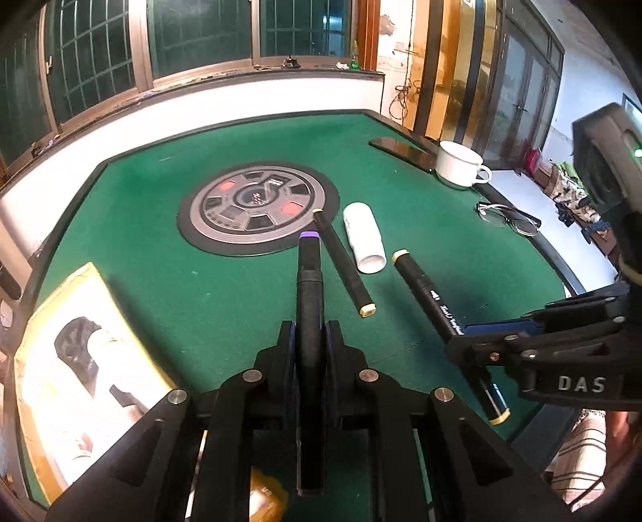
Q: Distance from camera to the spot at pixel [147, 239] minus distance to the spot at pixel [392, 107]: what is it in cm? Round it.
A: Approx. -101cm
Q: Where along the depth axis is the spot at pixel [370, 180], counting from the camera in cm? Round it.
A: Approx. 36cm
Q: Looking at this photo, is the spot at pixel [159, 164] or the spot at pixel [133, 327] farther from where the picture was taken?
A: The spot at pixel [159, 164]
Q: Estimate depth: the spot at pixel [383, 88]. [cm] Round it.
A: Approx. 118cm
